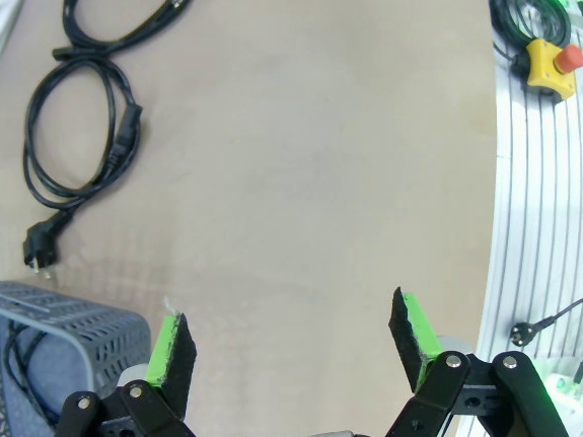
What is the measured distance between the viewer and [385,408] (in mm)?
308

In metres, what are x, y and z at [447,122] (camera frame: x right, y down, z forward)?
(0.150, -0.093, 0.325)

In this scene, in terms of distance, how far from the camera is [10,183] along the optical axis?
0.326 meters

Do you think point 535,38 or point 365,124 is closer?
point 365,124

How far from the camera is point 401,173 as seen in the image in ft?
1.057

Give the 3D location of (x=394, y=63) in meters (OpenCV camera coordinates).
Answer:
(0.101, -0.152, 0.329)

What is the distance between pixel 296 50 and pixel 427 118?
14.1 cm

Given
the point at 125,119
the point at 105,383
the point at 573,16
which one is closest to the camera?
the point at 105,383

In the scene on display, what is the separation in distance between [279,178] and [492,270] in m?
0.344

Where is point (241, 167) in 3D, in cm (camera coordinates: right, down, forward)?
(-4.4, -4.5, 32.4)

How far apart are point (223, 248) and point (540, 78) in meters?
0.502

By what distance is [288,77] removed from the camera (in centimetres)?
32.9

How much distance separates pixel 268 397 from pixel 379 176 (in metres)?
0.226

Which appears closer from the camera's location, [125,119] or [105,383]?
[105,383]

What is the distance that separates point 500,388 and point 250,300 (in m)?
0.253

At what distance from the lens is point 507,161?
470mm

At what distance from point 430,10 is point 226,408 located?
0.454 metres

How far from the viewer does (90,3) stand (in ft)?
1.108

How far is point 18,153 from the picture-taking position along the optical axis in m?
0.328

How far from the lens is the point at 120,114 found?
0.328 m

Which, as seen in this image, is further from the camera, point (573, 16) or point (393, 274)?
point (573, 16)

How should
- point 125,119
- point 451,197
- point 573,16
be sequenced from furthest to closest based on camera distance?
point 573,16
point 451,197
point 125,119

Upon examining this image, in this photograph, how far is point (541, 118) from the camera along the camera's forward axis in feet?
1.554
